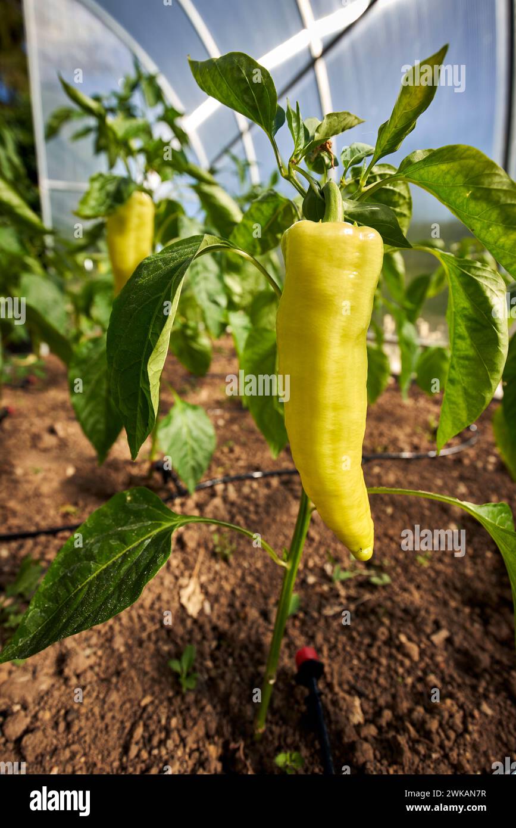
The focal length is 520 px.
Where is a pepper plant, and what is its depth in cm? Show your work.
Position in the image: (133, 240)
Edge pixels: (135, 61), (188, 488)
Size in the image = √((188 − 135)² + (488 − 61)²) = 430 px
Physical size ≈ 41.9 cm
Depth = focal length × physical size / size in the image = 520 × 41.9 / 430 = 50.7 cm
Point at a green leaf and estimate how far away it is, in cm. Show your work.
Position in the image: (149, 331)
Edge pixels: (133, 457), (178, 240)
Size in the image = √((178 − 133)² + (457 − 240)²) = 222 px
Physical size ≈ 10.2 cm
Depth = focal length × physical size / size in the image = 520 × 10.2 / 222 = 23.9 cm
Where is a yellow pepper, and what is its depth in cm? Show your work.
Position in the image: (329, 367)
Edge pixels: (339, 195), (356, 556)
Size in the image = √((356 − 339)² + (556 − 195)²) = 361 px
Physical size ≈ 15.7 cm
Depth = focal length × physical size / size in the image = 520 × 15.7 / 361 = 22.6 cm
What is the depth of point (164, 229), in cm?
53.6
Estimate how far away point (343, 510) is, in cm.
24.8
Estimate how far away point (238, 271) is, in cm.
46.0
